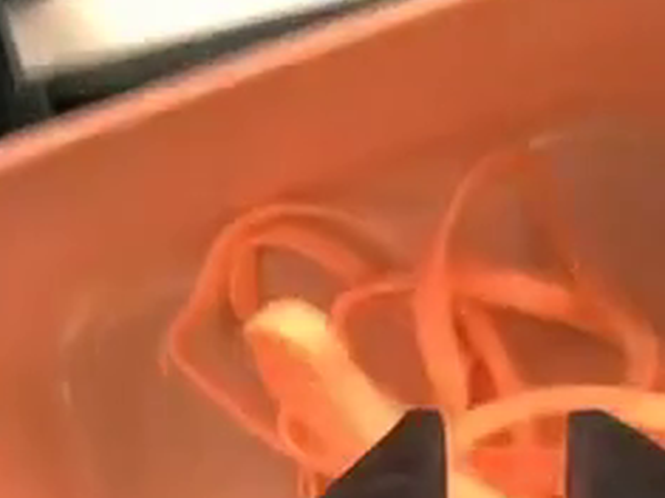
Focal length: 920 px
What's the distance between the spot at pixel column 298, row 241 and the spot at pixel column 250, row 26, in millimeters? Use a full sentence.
A straight line from the spot at pixel column 298, row 241 to the spot at pixel column 250, row 26 would be 40 millimeters long.
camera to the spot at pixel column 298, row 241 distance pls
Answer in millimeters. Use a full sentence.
The distance between the lens and the spot at pixel column 298, row 241 is 166 millimeters.
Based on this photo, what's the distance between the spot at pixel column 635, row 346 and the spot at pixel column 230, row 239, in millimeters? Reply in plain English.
Straight-line distance, the spot at pixel column 635, row 346 to the spot at pixel column 230, row 239: 73 millimeters.
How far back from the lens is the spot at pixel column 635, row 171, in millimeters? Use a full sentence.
The spot at pixel column 635, row 171 sits 159 millimeters from the camera.
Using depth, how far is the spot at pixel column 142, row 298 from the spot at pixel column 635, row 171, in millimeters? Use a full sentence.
Taking depth into account, the spot at pixel column 142, row 298 and the spot at pixel column 635, row 171 are 94 millimeters apart.
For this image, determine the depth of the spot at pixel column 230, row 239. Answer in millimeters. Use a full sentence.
Along the camera's viewing axis, the spot at pixel column 230, row 239 is 166 millimeters out.
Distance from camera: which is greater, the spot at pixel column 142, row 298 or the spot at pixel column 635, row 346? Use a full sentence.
Between the spot at pixel column 635, row 346 and the spot at pixel column 142, row 298, the one that lies farther from the camera is the spot at pixel column 142, row 298.
